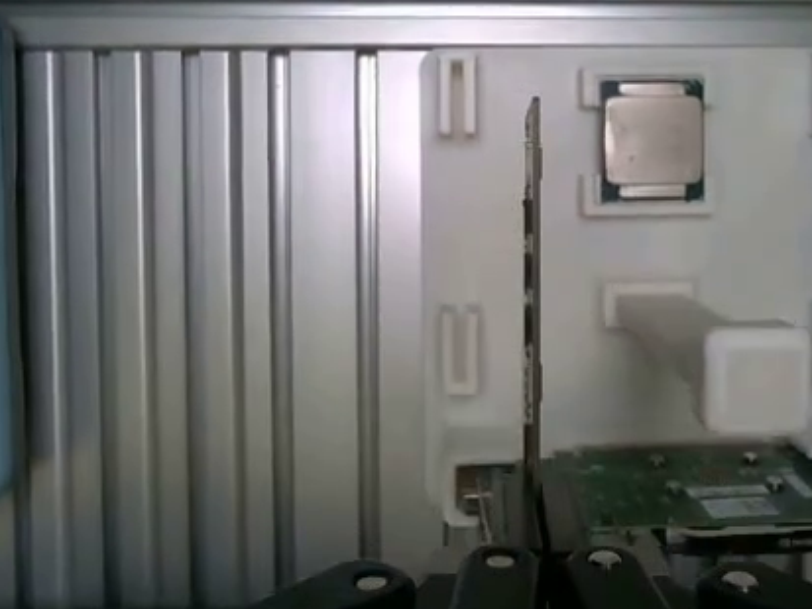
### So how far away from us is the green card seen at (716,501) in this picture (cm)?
Somewhere near 28.2 centimetres.

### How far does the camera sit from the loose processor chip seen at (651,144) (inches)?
About 12.7 inches from the camera.

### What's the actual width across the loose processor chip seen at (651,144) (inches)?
Close to 1.7 inches.

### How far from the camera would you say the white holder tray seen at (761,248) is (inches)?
Roughly 13.3 inches.

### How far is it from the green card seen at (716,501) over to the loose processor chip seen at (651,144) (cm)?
Approximately 14.1 centimetres.

